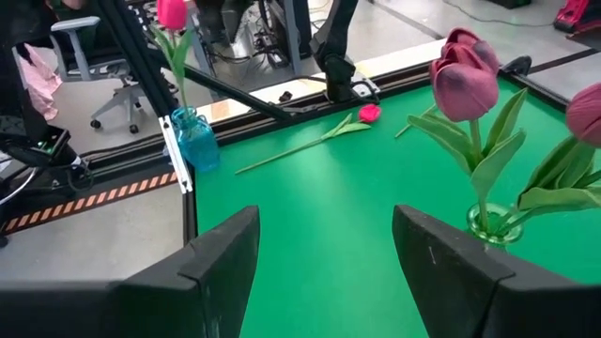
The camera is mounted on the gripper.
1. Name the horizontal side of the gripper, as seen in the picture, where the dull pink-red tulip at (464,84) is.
right
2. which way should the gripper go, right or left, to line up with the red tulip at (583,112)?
right
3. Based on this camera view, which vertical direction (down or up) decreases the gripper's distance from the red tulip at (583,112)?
up
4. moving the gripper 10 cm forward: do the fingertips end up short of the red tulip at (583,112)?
no
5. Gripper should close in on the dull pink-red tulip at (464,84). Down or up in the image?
up
